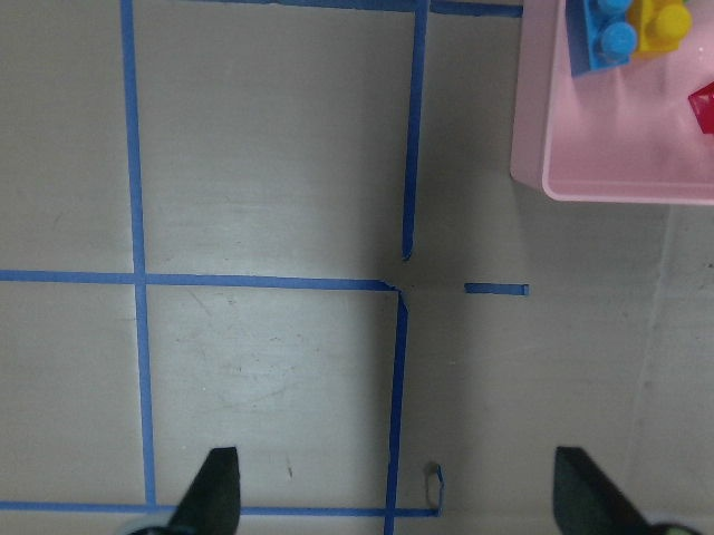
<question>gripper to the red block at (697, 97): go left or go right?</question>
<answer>right</answer>
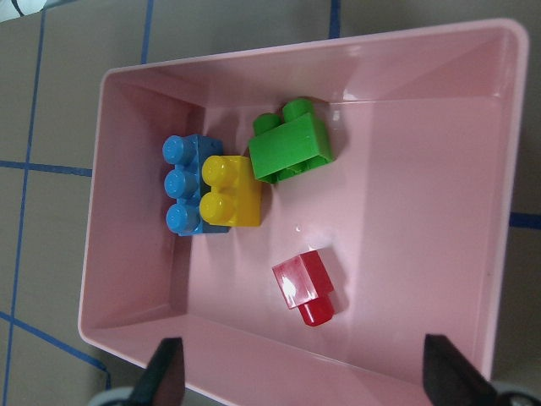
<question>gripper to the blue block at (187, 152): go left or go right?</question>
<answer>left</answer>
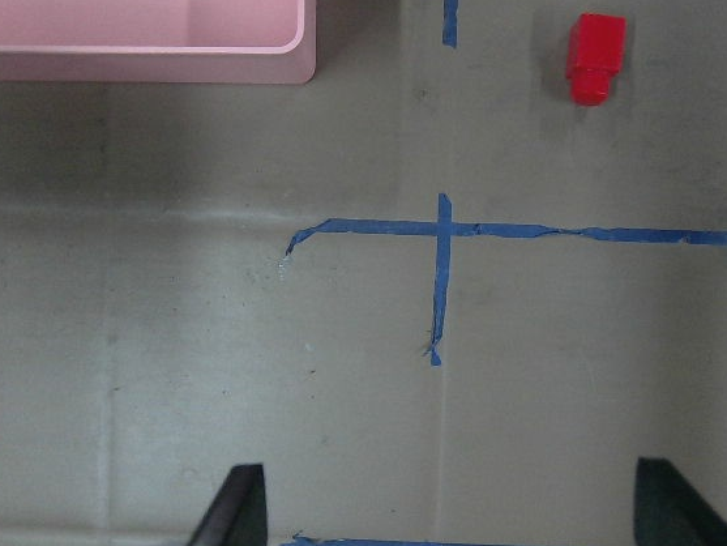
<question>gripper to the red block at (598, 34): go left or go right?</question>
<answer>right</answer>
